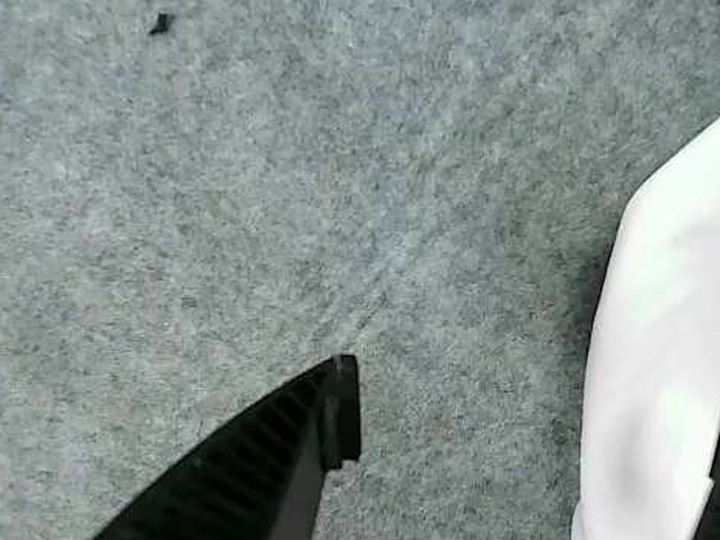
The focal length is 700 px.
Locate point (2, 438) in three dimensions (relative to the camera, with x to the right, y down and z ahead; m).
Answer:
(-0.107, 0.051, 0.218)

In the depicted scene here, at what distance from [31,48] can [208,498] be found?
0.461 feet

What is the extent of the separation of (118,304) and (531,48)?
0.437 feet

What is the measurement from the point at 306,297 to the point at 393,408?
0.04m

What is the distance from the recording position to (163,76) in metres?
0.18

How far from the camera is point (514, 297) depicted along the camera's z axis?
20.0 centimetres

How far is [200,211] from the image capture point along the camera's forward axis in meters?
0.20

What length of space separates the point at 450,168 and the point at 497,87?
0.02 meters

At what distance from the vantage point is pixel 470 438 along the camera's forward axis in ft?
0.70

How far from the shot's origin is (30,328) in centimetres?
20.7

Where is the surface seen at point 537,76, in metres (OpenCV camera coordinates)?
(0.046, -0.050, 0.182)

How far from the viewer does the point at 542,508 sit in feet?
0.71

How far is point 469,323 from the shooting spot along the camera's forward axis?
0.665ft

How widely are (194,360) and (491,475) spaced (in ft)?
0.31

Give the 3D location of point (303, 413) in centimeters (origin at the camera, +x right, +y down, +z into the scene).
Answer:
(-0.9, 2.3, 11.4)

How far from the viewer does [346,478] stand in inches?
8.54

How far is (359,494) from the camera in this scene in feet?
0.72
